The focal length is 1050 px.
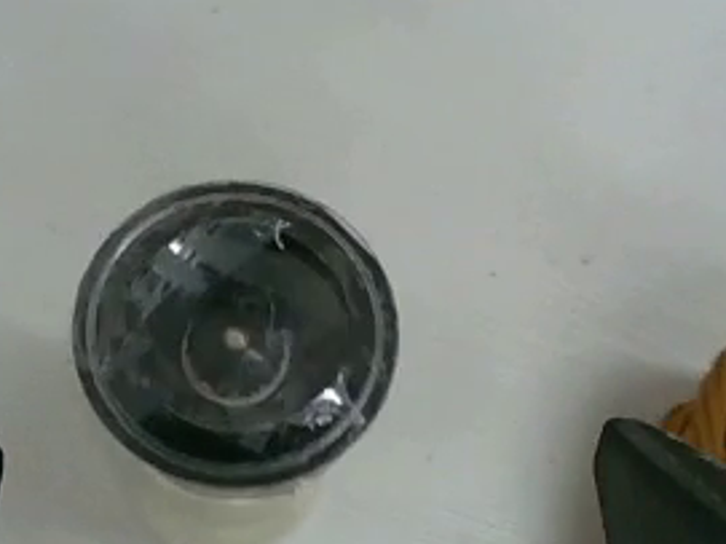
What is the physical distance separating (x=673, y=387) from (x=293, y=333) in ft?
0.630

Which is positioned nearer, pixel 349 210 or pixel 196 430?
pixel 196 430

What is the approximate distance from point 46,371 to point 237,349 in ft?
0.473

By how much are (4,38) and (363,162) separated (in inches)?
5.19

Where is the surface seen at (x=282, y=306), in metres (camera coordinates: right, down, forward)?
(-0.016, 0.007, 0.203)

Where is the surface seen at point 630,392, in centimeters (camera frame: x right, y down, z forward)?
(8.9, 4.0, 34.8)

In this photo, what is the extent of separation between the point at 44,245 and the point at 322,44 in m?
0.123

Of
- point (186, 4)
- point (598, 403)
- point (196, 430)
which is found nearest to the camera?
point (196, 430)

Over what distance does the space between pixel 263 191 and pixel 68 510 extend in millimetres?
146

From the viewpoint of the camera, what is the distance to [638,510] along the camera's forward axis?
129 millimetres

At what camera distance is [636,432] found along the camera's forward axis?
0.135 metres

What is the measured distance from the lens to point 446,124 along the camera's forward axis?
376 mm

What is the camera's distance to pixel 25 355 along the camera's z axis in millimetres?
322

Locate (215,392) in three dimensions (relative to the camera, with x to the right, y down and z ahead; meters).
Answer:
(-0.028, 0.023, 0.195)

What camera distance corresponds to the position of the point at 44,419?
316 millimetres

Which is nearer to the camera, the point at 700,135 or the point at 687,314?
the point at 687,314

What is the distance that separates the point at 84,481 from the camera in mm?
310

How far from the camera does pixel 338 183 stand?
14.21 inches

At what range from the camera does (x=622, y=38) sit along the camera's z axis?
402 mm

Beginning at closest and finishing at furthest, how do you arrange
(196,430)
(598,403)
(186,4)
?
1. (196,430)
2. (598,403)
3. (186,4)

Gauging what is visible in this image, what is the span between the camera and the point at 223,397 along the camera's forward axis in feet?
0.641

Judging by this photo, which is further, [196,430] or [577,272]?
[577,272]

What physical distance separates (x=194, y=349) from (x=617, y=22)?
0.875ft
